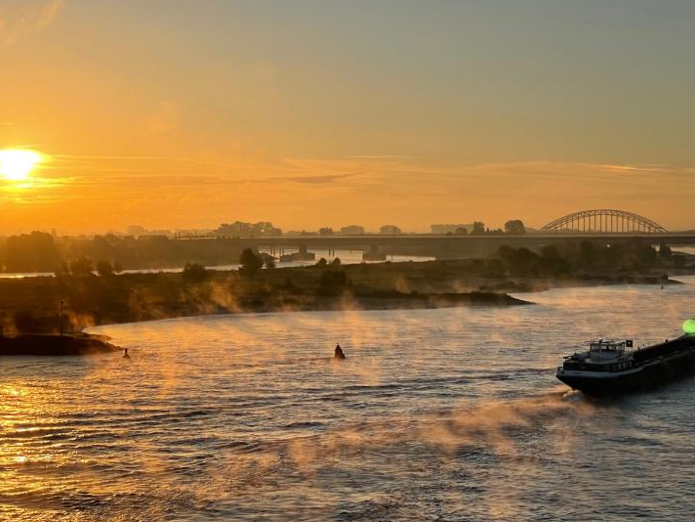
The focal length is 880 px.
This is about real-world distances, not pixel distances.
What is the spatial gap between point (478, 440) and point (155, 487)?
19500 mm

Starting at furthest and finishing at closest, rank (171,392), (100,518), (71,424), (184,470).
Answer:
(171,392), (71,424), (184,470), (100,518)

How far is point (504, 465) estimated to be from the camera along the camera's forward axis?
4628cm

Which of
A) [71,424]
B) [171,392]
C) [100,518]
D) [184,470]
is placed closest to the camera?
[100,518]

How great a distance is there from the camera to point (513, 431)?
179 ft

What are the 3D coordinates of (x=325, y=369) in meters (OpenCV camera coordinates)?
(-1.97, 9.69, 79.01)

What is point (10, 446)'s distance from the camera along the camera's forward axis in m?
50.2

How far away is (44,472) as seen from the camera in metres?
44.8

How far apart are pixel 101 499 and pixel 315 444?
13.6 m

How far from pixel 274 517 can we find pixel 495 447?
16731 millimetres

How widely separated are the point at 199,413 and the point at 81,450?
1079cm

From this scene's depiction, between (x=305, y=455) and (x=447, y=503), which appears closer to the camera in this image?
(x=447, y=503)

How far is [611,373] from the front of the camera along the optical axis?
232 ft

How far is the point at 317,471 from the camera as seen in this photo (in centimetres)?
4497

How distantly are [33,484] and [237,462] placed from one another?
33.1 feet

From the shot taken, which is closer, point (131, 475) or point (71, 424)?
point (131, 475)

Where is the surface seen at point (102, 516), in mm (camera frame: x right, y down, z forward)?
(-10627, 11058, 38324)

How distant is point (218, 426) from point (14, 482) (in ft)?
46.6

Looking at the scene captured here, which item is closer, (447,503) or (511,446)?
(447,503)

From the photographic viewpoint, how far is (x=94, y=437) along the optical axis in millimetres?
51968

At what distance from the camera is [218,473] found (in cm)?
4453

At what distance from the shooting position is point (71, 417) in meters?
57.2

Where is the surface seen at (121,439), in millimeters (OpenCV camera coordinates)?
(-13143, 10372, 51467)
